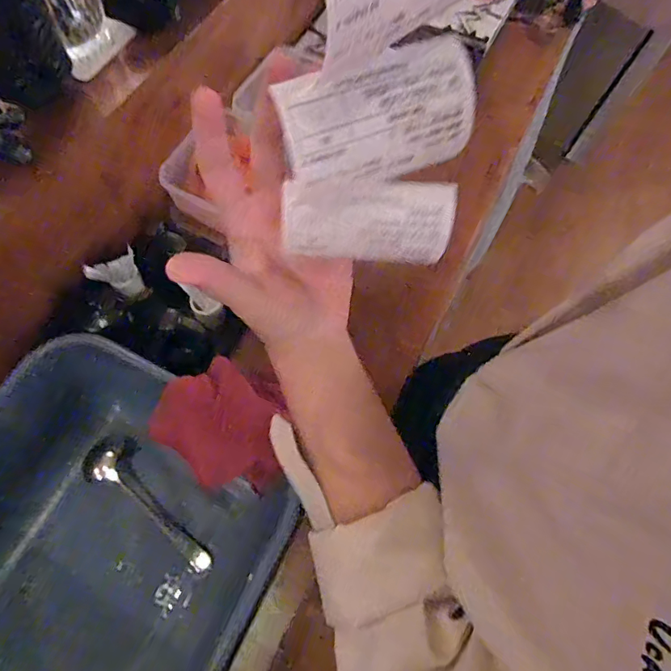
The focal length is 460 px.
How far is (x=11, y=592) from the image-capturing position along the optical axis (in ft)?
1.538

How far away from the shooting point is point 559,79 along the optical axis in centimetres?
32.0

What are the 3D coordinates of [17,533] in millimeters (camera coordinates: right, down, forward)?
(-342, 210, 486)

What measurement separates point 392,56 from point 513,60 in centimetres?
21.1

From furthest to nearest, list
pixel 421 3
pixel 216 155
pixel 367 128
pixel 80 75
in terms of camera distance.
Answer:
pixel 80 75
pixel 216 155
pixel 367 128
pixel 421 3

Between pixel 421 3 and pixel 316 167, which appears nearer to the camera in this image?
pixel 421 3

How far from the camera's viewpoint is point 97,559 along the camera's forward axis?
528 millimetres

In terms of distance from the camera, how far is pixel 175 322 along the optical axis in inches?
23.40

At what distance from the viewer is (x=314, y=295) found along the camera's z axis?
268mm

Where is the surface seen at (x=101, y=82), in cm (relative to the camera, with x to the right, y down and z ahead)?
(-27.7, -29.9, 50.7)

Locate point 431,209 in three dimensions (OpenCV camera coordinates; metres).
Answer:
(0.042, -0.058, 0.210)

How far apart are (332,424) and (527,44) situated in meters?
0.287

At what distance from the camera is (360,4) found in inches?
4.75

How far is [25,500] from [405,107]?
0.561 m

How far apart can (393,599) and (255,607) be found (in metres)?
0.338

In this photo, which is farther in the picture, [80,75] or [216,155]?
[80,75]

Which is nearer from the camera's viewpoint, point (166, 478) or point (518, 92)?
point (518, 92)

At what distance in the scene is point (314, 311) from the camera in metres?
0.270

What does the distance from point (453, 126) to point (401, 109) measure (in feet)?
0.085

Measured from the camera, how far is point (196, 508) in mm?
554

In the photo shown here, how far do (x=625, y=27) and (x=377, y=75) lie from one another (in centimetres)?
22.6

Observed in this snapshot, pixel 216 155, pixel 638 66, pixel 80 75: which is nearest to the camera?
pixel 216 155

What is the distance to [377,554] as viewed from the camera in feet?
0.964
